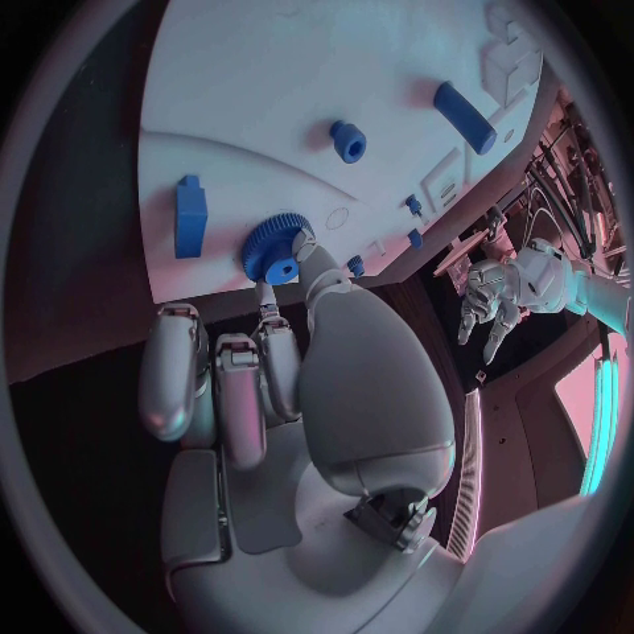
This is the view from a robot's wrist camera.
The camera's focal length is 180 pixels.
camera proximity pixel (x=235, y=313) vs pixel (x=362, y=215) - Pixel (x=362, y=215).
pixel (x=271, y=210) camera depth - 10.7 cm.
Euclidean distance pixel (x=362, y=215) to pixel (x=398, y=211) - 6.0 cm.
camera-nearest of pixel (x=322, y=148) and pixel (x=403, y=296) - Pixel (x=322, y=148).
pixel (x=468, y=355) observed depth - 212.1 cm.
